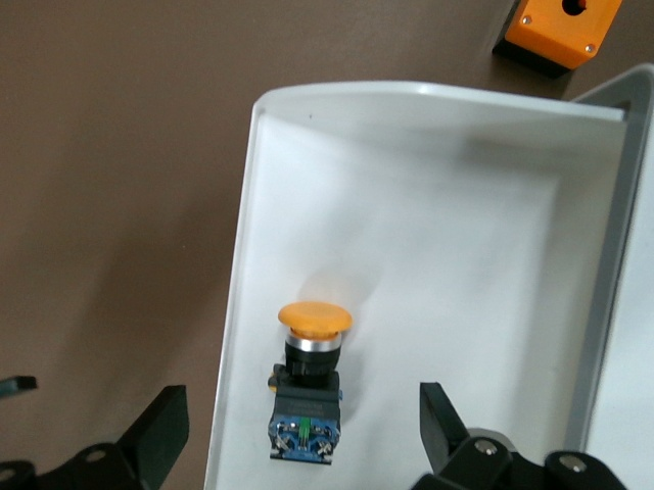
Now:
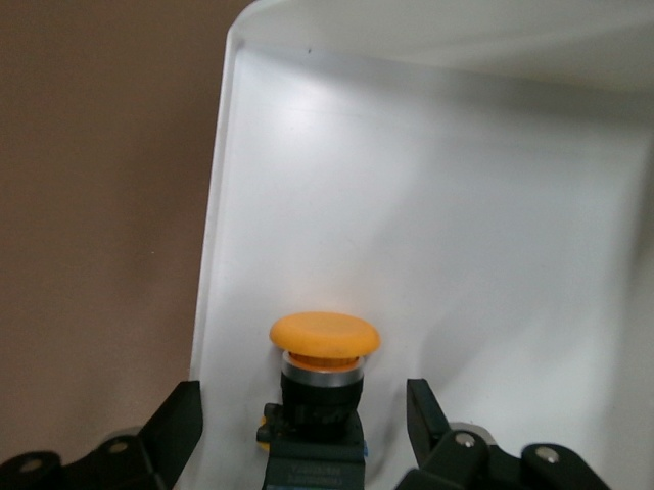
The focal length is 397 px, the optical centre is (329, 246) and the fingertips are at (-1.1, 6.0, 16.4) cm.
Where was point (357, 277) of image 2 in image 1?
[340, 278]
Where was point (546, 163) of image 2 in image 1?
[481, 199]
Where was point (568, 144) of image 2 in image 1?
[498, 186]
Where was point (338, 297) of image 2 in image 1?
[325, 291]
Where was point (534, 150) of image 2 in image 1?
[473, 190]
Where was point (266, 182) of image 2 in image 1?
[278, 209]
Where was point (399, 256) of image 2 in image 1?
[370, 264]
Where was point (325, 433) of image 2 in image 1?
[312, 381]
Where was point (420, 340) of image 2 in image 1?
[383, 323]
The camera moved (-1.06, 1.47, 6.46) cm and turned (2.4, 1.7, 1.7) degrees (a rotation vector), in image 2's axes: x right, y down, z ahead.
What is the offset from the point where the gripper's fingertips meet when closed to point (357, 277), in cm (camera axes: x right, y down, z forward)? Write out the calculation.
Same point in image 1: (340, 278)
Lens distortion: small
Corrected for the turn = (340, 278) rotated by (-2.4, -1.7, -1.7) degrees = (329, 295)
Parallax in x = 329 − 357 = -28 px
Pixels from centre = 329 − 329 = 0 px
Depth = (focal length × move right − pixels from centre × move ahead) / parallax = (397 × (-1.06) − 0 × 6.46) / (-28) = (-420.82 − 0) / (-28) = -420.82 / (-28) = 15.0 cm
Right of the camera = (x − centre x) × depth / focal length = (357 − 329) × 15.0 / 397 = 1.1 cm
Down from the camera = (y − centre y) × depth / focal length = (277 − 246) × 15.0 / 397 = 1.2 cm
Offset = (right, down, depth) − fingertips = (1.1, 1.2, 15.0) − (-1.1, 6.0, 16.4) = (2.2, -4.8, -1.4) cm
Would closing now pinch that exact spot? no
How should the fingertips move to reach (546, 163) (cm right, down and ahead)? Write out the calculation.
Same point in image 1: (481, 199)
Lens distortion: small
Corrected for the turn = (481, 199) rotated by (-2.4, -1.7, -1.7) degrees = (466, 212)
Parallax in x = 466 − 546 = -80 px
Pixels from centre = 466 − 329 = 137 px
Depth = (focal length × move right − pixels from centre × move ahead) / parallax = (397 × (-1.06) − 137 × 6.46) / (-80) = (-420.82 − 885.02) / (-80) = -1305.84 / (-80) = 16.3 cm
Right of the camera = (x − centre x) × depth / focal length = (546 − 329) × 16.3 / 397 = 8.9 cm
Down from the camera = (y − centre y) × depth / focal length = (163 − 246) × 16.3 / 397 = -3.4 cm
Offset = (right, down, depth) − fingertips = (8.9, -3.4, 16.3) − (-1.1, 6.0, 16.4) = (10.0, -9.4, -0.1) cm
Would closing now pinch that exact spot? no
